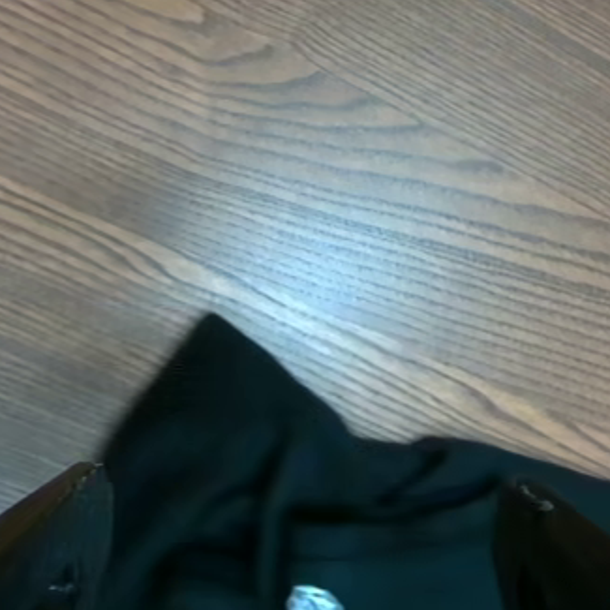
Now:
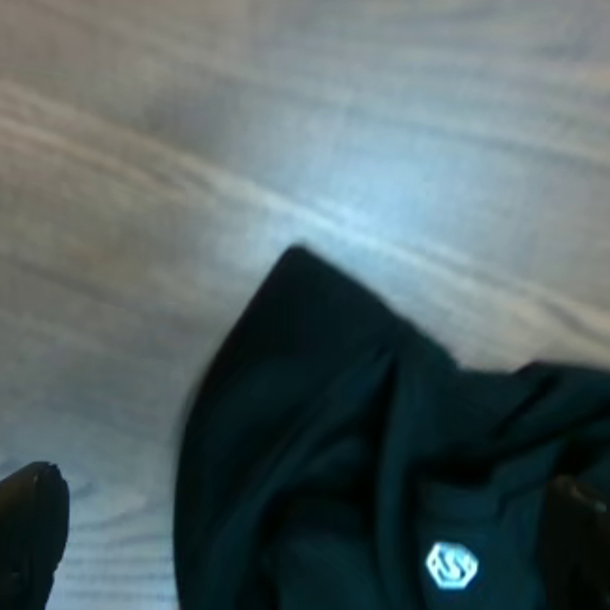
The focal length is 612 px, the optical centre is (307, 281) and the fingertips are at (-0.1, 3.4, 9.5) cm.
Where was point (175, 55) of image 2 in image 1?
[140, 150]
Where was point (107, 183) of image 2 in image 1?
[67, 261]
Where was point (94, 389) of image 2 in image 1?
[32, 453]
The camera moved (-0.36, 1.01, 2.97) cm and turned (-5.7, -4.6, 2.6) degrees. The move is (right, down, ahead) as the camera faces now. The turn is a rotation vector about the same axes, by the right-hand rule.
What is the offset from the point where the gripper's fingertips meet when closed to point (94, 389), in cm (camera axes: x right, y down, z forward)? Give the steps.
In image 1: (32, 453)
Lens distortion: small
Corrected for the turn = (32, 453) rotated by (5.7, 4.6, -2.6) degrees = (101, 395)
Disparity in x = 101 − 94 = 7 px, too small to triangulate
Estimated depth ≈ 28.7 cm
Right of the camera = (x − centre x) × depth ÷ focal length = (94 − 307) × 28.7 ÷ 612 = -10.0 cm
Down from the camera = (y − centre y) × depth ÷ focal length = (389 − 281) × 28.7 ÷ 612 = 5.1 cm
Offset = (right, down, depth) − fingertips = (-10.0, 5.1, 28.7) − (-0.1, 3.4, 9.5) = (-9.9, 1.7, 19.2) cm
Between the fingers? no
